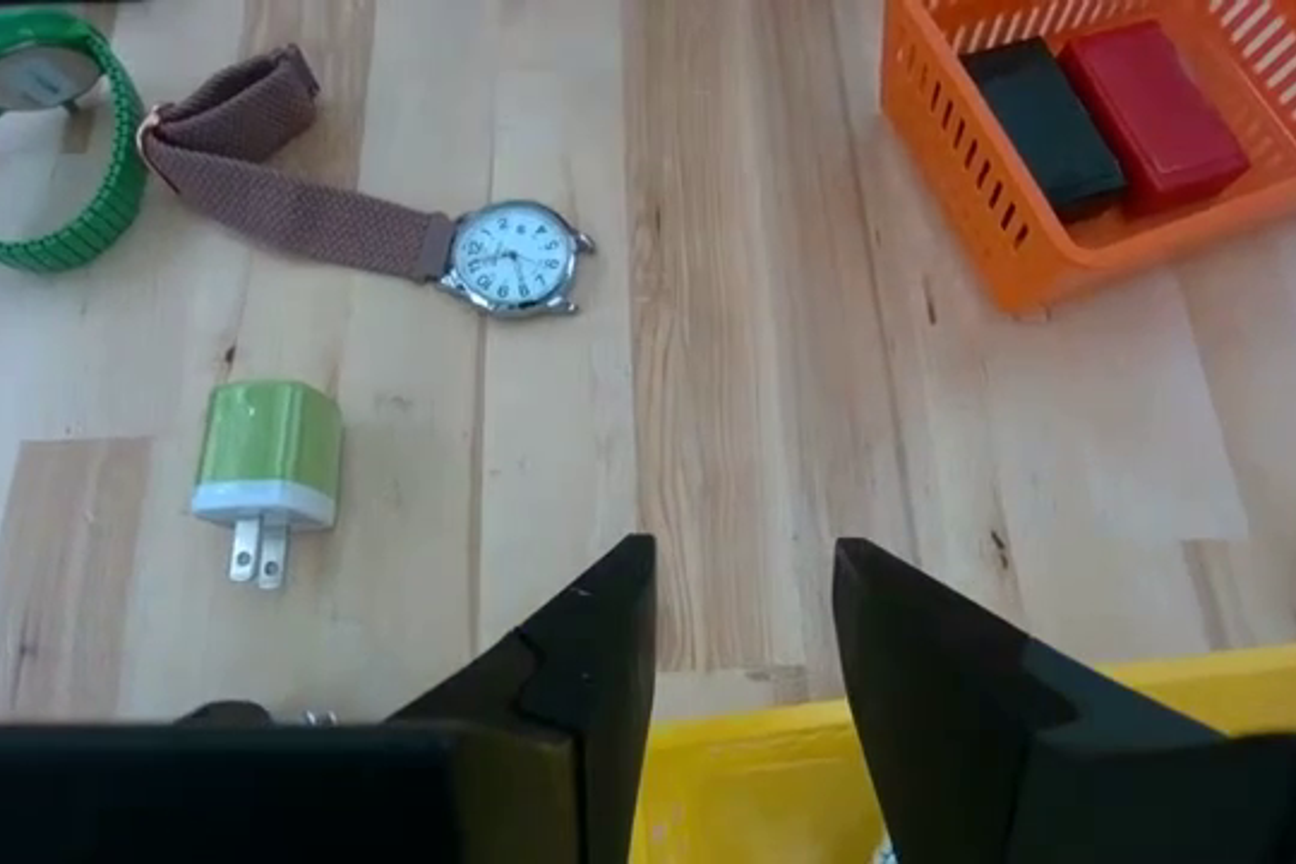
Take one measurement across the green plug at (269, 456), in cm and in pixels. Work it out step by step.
Real size ~ 5.1 cm
Edges: (256, 581), (277, 382)
Apparent size = sqrt((277 - 256)**2 + (581 - 382)**2) = 200 px
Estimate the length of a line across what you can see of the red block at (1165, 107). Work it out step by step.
Real size ~ 3.5 cm
Edges: (1104, 135), (1200, 92)
Apparent size = sqrt((1200 - 1104)**2 + (135 - 92)**2) = 105 px
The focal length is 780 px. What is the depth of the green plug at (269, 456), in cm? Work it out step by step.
Depth = focal length * real size / apparent size = 780 * 5.1 / 200 = 19.9 cm
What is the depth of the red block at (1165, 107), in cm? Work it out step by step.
Depth = focal length * real size / apparent size = 780 * 3.5 / 105 = 26.0 cm
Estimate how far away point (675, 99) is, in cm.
26.8
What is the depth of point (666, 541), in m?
0.220
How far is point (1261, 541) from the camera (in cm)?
22.3
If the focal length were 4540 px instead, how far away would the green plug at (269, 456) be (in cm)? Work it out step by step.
Depth = focal length * real size / apparent size = 4540 * 5.1 / 200 = 115.8 cm
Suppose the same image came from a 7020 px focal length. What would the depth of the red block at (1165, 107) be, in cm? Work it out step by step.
Depth = focal length * real size / apparent size = 7020 * 3.5 / 105 = 234.0 cm
